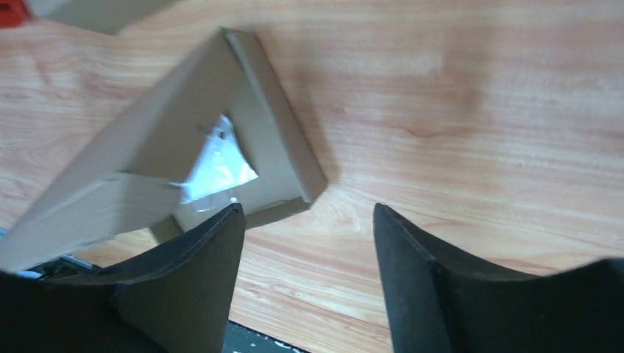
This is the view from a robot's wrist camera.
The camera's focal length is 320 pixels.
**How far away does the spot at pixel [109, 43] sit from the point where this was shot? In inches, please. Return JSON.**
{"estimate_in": 12.0}

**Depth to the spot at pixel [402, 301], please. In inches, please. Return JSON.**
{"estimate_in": 4.0}

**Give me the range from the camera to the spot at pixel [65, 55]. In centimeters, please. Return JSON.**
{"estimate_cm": 33.8}

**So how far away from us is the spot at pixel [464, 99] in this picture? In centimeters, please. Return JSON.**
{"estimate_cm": 19.4}

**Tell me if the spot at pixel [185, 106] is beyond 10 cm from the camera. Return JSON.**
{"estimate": true}

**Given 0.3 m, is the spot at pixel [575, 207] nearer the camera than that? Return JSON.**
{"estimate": true}

